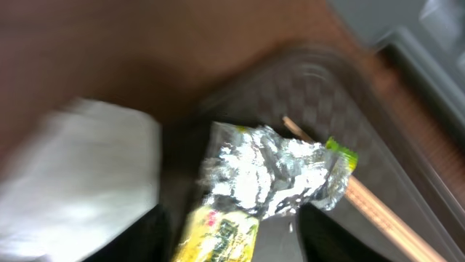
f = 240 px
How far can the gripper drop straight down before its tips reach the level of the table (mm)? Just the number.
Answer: 87
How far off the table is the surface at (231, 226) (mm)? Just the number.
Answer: 40
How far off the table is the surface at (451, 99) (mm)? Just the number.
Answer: 29
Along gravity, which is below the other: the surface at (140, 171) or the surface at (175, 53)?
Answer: surface at (175, 53)
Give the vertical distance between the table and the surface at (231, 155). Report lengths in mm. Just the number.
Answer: 28
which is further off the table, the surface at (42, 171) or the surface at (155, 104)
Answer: surface at (42, 171)
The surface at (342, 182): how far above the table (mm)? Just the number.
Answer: 30
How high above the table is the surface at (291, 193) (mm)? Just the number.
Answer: 28
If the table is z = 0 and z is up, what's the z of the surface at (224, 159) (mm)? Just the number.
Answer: 29
